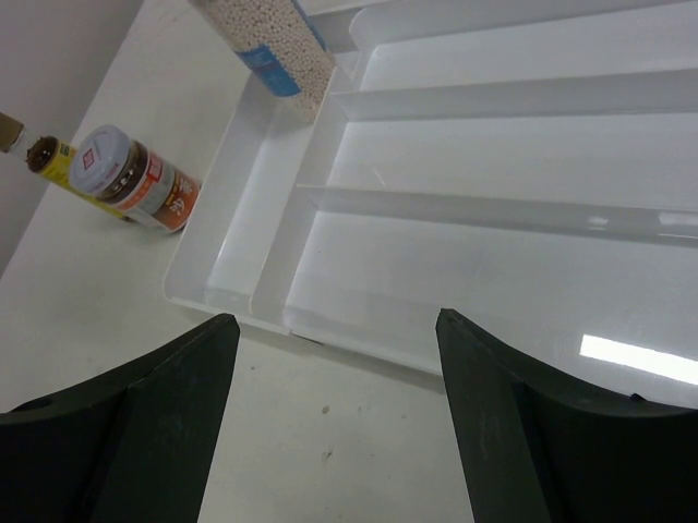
how far apart the spot at pixel (345, 140) and the short red-labelled jar at (131, 174)
Report lengths in millimeters. approx. 178 mm
Depth to the spot at pixel (345, 140), please. Report lengths in millimeters. approx. 349 mm
how far away is the short red-labelled jar at (131, 174) from the camera in this shot
Report lengths in millimeters. approx. 351 mm
The spot at pixel (44, 260) and the spot at pixel (201, 331): which one is nearer to the camera? the spot at pixel (201, 331)
Give the depth of the spot at pixel (406, 71) relative to the camera. Report lengths in millimeters. approx. 345 mm
Do you think the spot at pixel (561, 422) or the spot at pixel (224, 81) is closer to the camera? the spot at pixel (561, 422)
the depth at the spot at pixel (35, 286) (millimeters)? approx. 512 mm
